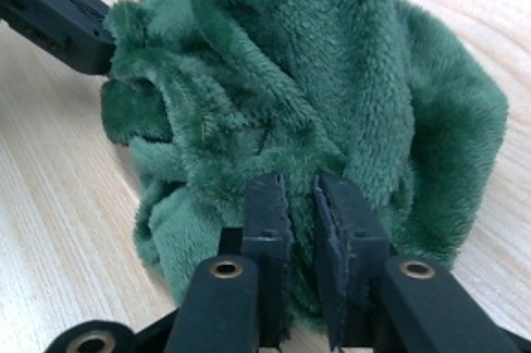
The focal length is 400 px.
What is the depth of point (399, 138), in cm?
12.0
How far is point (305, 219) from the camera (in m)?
0.10
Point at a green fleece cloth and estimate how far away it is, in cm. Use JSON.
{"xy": [287, 74], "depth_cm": 13.3}
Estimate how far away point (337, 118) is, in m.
0.11
